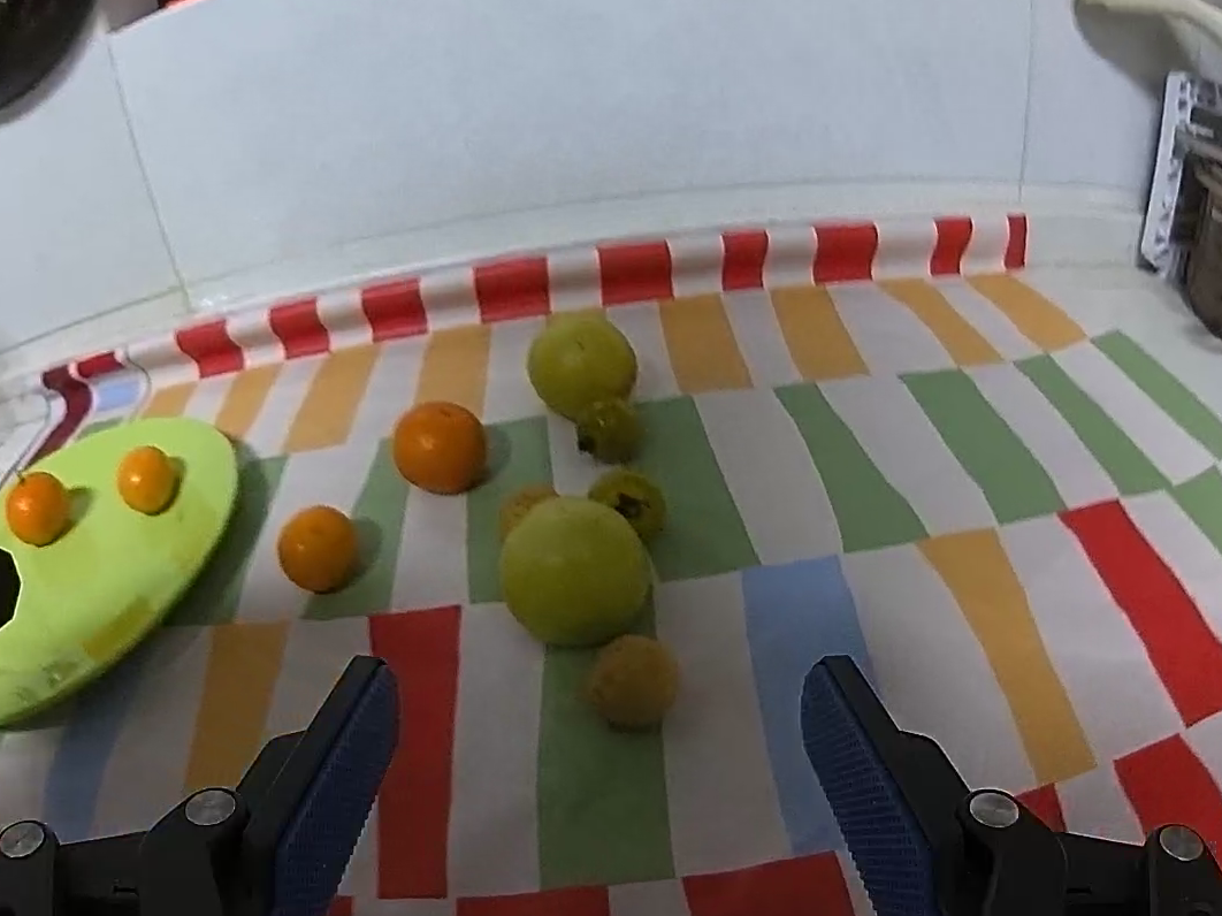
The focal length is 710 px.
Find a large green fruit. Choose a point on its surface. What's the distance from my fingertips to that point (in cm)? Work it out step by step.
Where the fingertips would meet: at (606, 669), depth ≈ 12.9 cm
Large green fruit: at (577, 569), depth ≈ 21.7 cm
Ahead = object depth - fingertip depth = 21.7 - 12.9 = 8.8 cm
Right of the fingertips ≈ -0.8 cm
Down from the fingertips ≈ -0.7 cm
Distance = √(ahead² + right² + down²) = √(8.8² + (-0.8)² + (-0.7)²) = 8.9 cm
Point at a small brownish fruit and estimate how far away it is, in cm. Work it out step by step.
Location: (632, 678)
Edges: (631, 635), (631, 730)
Size in the image = 730 - 635 = 95 px
Real size ≈ 2.9 cm
Depth = focal length · real size / size in the image = 710 · 2.9 / 95 = 21.7 cm
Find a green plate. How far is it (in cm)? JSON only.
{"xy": [131, 592], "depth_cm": 26.7}
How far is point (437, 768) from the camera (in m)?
0.20
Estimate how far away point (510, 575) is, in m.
0.23
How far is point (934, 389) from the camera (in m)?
0.33
